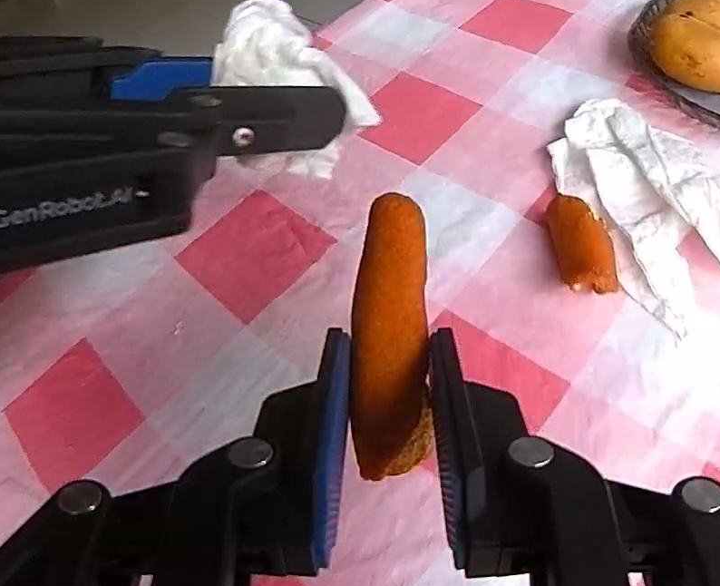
### What's farther from the viewpoint: pixel (x=267, y=146) or pixel (x=237, y=412)?
pixel (x=237, y=412)

### What's the z-distance of pixel (x=268, y=293) from the camera (centimeters)?
22.6 cm

### Need depth of pixel (x=503, y=278) from the camera. [centimeters]
21.1 cm

### distance camera pixel (x=252, y=322)
[centimeters]
21.9 cm

### At what distance from the camera does pixel (x=109, y=328) appear (centimeters)?
22.8 cm

